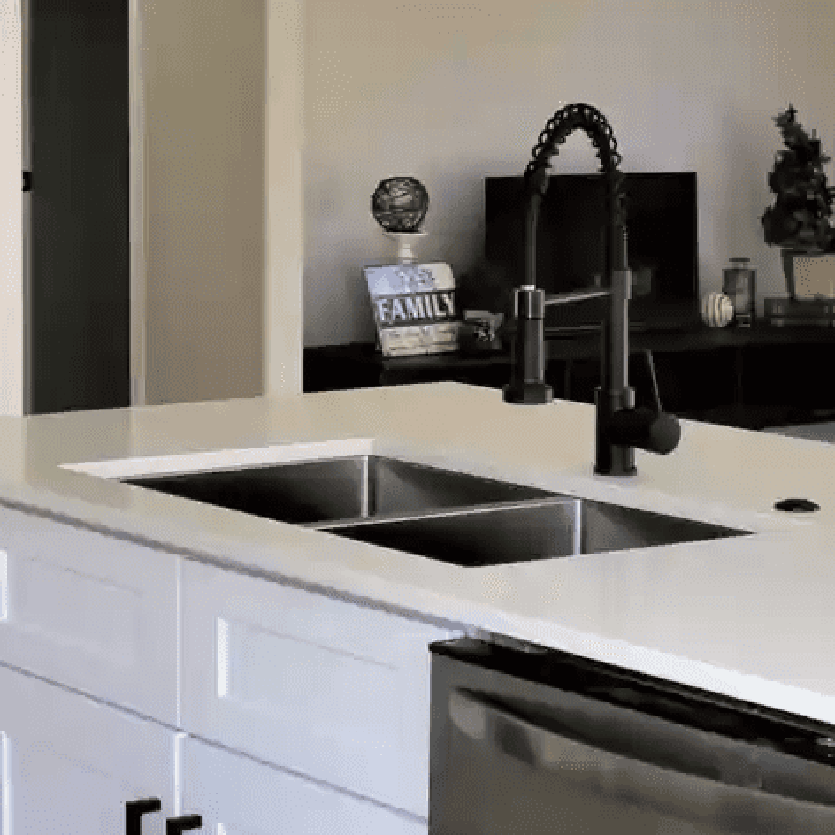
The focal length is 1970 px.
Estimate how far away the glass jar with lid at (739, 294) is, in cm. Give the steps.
Edge pixels: (739, 257), (739, 325)
Actual size ≈ 24.8 cm
Size in pixels = 325 - 257 = 68 px
Depth = focal length * actual size / size in pixels = 1970 * 24.8 / 68 = 718.5 cm
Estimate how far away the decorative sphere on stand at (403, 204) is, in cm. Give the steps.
Edge pixels: (370, 204), (429, 204)
Actual size ≈ 19.0 cm
Size in pixels = 429 - 370 = 59 px
Depth = focal length * actual size / size in pixels = 1970 * 19.0 / 59 = 634.4 cm
